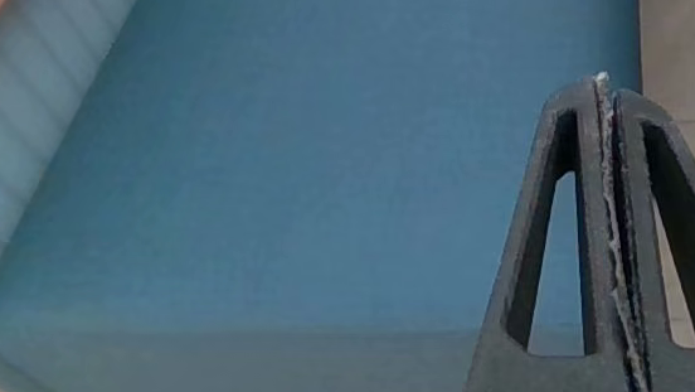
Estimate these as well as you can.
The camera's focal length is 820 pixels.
depth to the blue bench seat located at x=346, y=57 ... 0.72 meters
pixel x=559, y=32 range from camera ... 0.67 meters
depth to pixel x=156, y=272 ... 0.63 meters
